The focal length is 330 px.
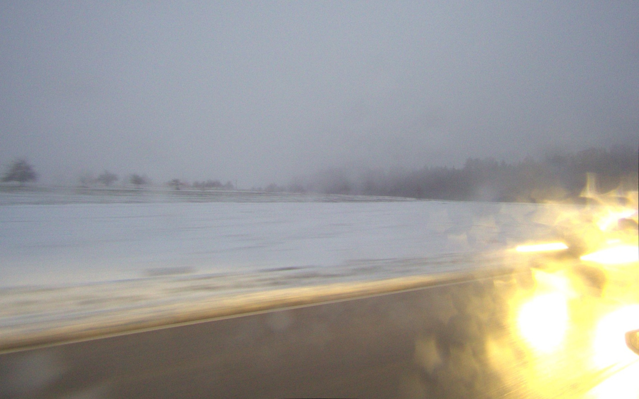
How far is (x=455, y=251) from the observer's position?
37.9 ft

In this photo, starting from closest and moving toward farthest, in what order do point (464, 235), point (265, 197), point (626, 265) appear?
point (626, 265), point (464, 235), point (265, 197)

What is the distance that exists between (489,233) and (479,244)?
108 inches

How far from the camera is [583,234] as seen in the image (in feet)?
25.2

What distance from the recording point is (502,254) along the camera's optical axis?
12.2 meters

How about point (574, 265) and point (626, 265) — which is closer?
point (626, 265)

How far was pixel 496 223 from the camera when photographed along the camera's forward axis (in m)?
19.2

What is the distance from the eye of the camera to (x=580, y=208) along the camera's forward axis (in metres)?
7.77

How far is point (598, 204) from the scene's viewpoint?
758cm

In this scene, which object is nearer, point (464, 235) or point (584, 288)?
point (584, 288)

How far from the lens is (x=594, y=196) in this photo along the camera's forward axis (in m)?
7.56

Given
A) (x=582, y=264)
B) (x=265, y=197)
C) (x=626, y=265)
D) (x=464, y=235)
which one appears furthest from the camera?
(x=265, y=197)

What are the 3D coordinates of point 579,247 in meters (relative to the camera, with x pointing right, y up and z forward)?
(6.07, -1.04, 7.73)

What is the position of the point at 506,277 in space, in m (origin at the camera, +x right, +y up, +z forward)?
(4.01, -1.57, 7.13)

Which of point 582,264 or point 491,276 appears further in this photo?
point 582,264

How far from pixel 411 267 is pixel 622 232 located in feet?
15.9

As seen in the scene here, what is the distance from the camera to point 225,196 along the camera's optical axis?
40.9 meters

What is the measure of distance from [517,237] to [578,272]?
27.1 ft

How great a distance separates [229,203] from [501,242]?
846 inches

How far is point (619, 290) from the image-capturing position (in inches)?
234

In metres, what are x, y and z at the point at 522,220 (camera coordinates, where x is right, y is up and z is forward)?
(13.23, -1.20, 21.59)

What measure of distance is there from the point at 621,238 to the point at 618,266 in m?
0.59

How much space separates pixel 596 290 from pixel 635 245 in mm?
1222
